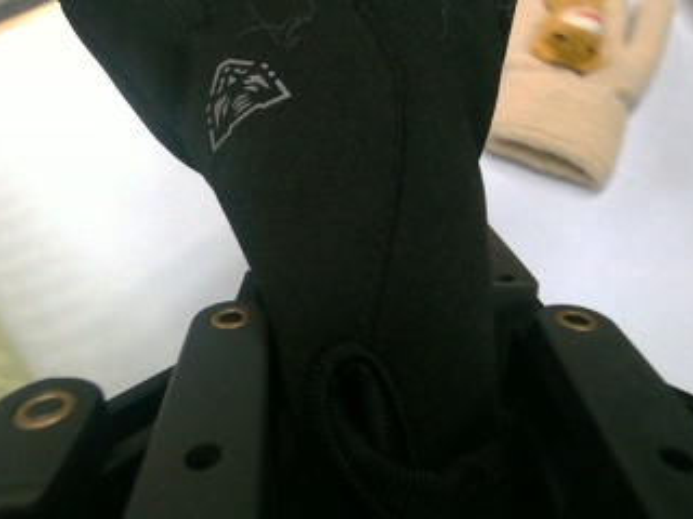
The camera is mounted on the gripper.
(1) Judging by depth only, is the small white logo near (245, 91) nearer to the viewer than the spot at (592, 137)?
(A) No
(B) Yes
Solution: B
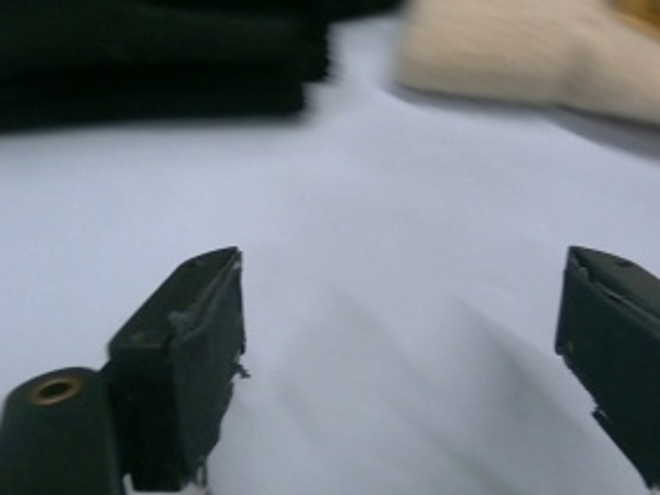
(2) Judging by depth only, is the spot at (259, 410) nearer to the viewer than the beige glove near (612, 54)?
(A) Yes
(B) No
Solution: A
